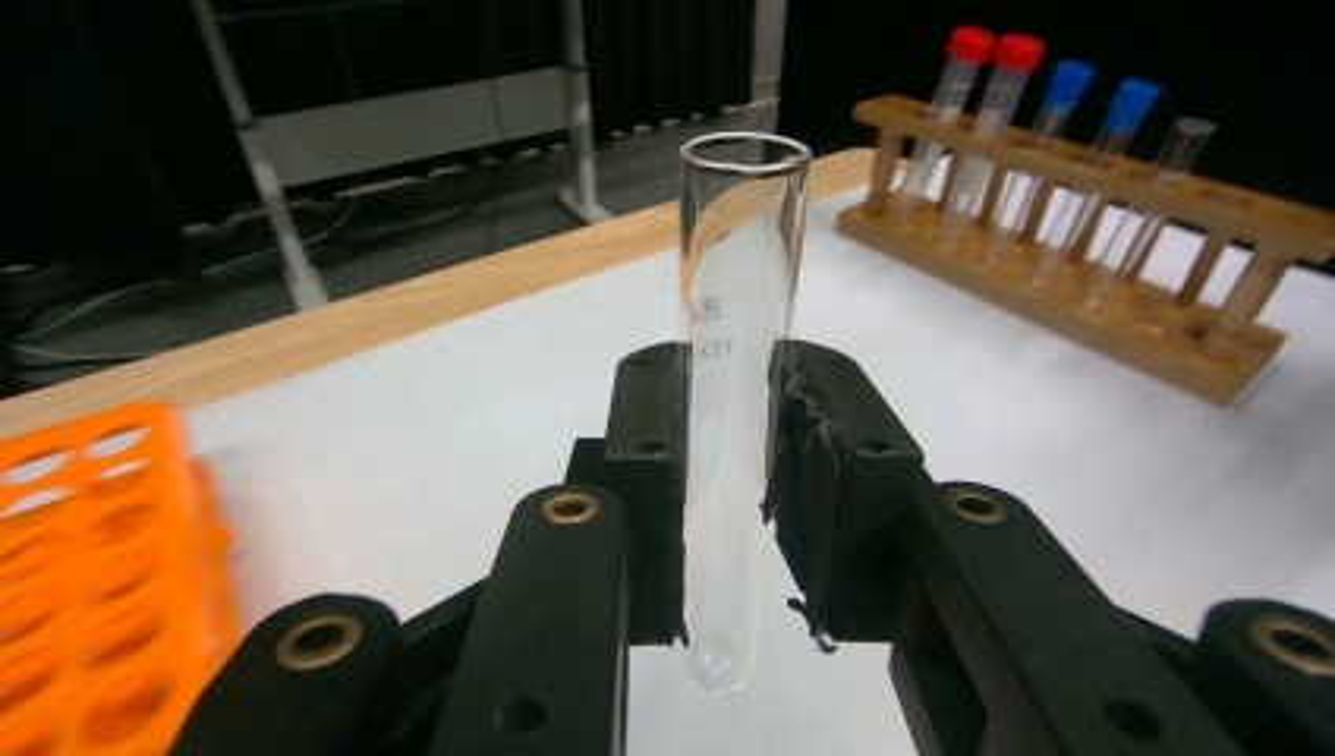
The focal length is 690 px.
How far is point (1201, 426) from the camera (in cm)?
31.1
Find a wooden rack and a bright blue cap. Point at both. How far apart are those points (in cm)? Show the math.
Wooden rack: pixel (1204, 344), depth ≈ 32.9 cm
Bright blue cap: pixel (1138, 92), depth ≈ 31.3 cm
Offset across the image ≈ 12.4 cm
Depth offset = 32.9 - 31.3 = 1.6 cm
Distance = √(offset across the image² + depth offset²) = √(12.4² + 1.6²) = 12.5 cm
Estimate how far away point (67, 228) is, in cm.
141.8
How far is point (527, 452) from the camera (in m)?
0.30
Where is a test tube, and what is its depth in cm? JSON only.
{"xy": [757, 256], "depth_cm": 6.9}
